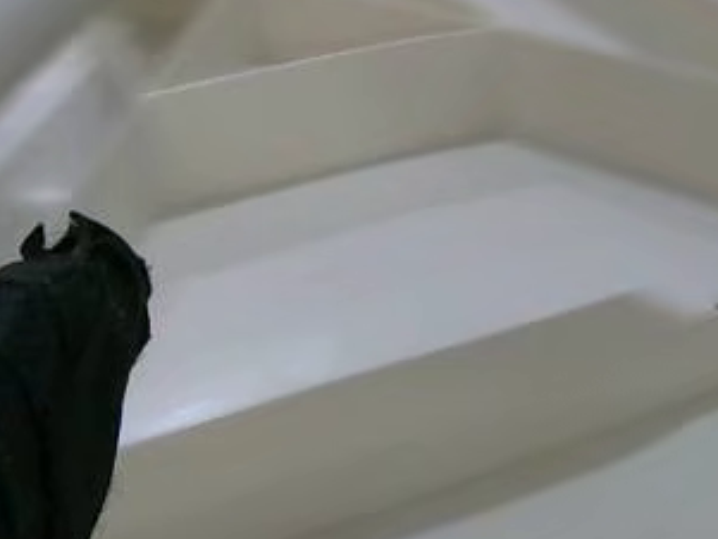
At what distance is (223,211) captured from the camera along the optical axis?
250 millimetres

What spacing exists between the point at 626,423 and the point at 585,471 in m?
0.01

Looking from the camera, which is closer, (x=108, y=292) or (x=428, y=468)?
(x=108, y=292)

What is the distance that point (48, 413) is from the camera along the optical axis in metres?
0.08

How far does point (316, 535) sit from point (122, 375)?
0.209 ft

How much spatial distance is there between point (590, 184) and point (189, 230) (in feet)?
0.34

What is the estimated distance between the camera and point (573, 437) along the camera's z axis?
0.16m

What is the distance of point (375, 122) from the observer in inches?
10.37

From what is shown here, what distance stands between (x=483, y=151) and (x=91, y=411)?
0.20 metres

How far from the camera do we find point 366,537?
15.2 cm

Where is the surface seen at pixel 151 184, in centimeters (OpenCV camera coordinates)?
(-5.2, -2.1, 24.4)

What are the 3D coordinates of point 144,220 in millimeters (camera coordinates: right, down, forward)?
(-53, -12, 245)

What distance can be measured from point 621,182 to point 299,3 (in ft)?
0.39

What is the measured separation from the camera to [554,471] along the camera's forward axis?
6.29 inches

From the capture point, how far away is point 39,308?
8.1 cm

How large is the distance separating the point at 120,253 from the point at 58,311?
1.7 cm

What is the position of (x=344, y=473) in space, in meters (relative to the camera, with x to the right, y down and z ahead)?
(-0.002, 0.031, 0.153)

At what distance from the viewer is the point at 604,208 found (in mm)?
247

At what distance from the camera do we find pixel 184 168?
246 mm
